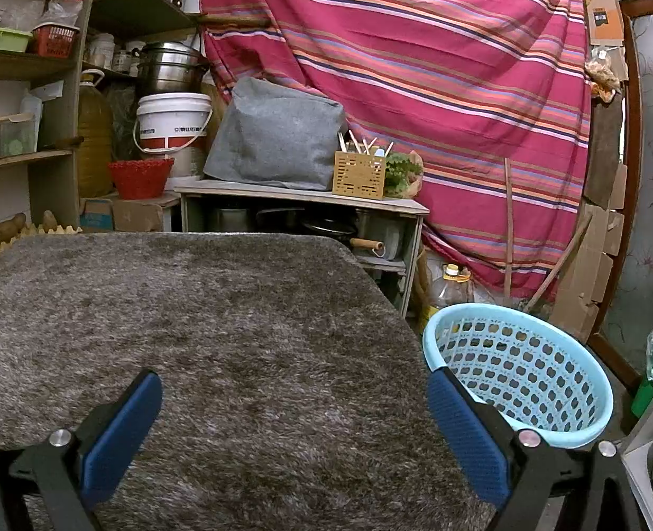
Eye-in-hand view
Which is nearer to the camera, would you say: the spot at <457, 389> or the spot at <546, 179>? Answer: The spot at <457, 389>.
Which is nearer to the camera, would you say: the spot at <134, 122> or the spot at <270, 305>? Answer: The spot at <270, 305>.
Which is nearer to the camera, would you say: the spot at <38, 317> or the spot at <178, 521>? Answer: The spot at <178, 521>.
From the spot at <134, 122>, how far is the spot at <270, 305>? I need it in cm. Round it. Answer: 114 cm.
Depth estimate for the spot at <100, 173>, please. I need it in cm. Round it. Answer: 92 cm.
